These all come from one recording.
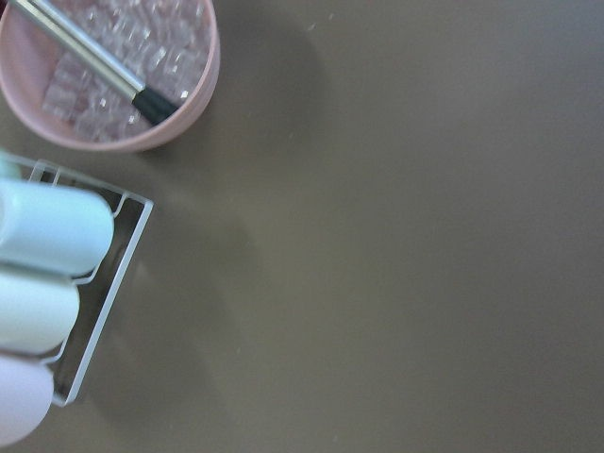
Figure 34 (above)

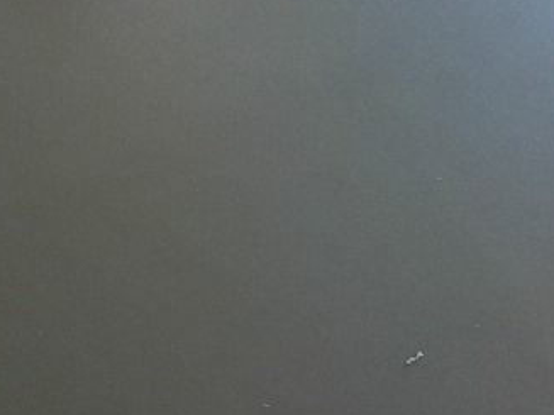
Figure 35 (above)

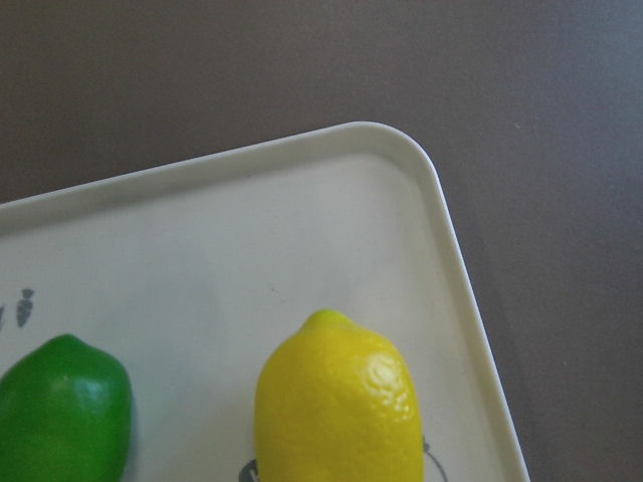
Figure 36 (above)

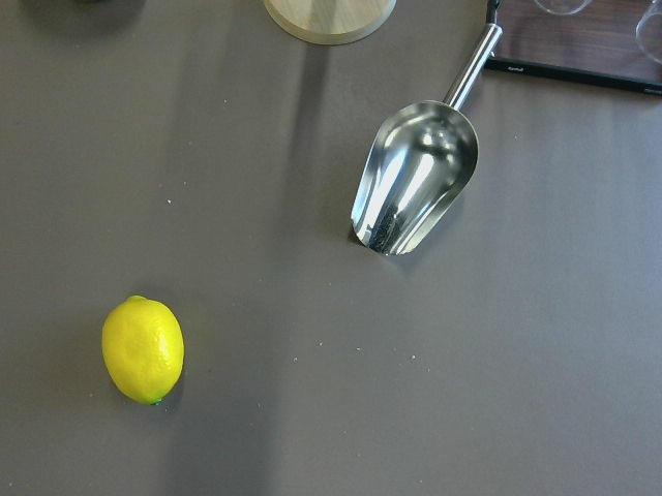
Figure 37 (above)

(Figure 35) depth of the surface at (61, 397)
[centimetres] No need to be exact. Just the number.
27
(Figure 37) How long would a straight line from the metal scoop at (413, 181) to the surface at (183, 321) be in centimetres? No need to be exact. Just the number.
25
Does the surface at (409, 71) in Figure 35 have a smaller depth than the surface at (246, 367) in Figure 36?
no
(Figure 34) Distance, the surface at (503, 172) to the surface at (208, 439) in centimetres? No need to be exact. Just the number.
36
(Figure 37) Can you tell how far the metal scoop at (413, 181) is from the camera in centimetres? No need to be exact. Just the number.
45
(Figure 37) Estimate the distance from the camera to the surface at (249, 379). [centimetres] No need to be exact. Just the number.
44
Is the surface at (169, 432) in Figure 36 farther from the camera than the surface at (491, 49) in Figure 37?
no
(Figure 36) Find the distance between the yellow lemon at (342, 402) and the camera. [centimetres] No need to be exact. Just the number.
15
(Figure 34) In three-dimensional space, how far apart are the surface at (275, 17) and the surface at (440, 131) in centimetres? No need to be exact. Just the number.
19
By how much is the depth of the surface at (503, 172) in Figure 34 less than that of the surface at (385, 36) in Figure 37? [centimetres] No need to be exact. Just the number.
13
